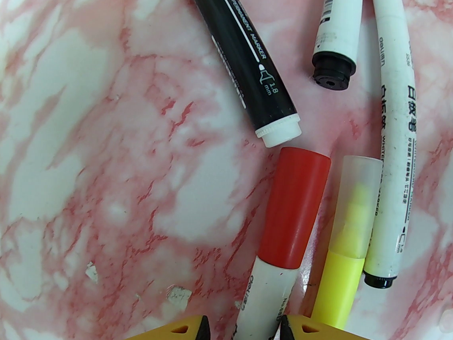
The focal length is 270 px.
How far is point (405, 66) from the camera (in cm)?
8.1
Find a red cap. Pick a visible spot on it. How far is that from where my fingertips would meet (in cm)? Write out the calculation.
Where the fingertips would meet: pixel (230, 317), depth ~ 9.2 cm
Red cap: pixel (301, 173), depth ~ 8.3 cm
Ahead = object depth - fingertip depth = 8.3 - 9.2 = -0.9 cm
Right of the fingertips ~ 2.3 cm
Down from the fingertips ~ -5.2 cm
Straight-line distance = sqrt(ahead**2 + right**2 + down**2) = sqrt((-0.9)**2 + 2.3**2 + (-5.2)**2) = 5.8 cm
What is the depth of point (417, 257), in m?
0.11
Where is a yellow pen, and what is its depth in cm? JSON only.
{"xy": [355, 214], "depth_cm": 8.8}
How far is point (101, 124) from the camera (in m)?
0.09
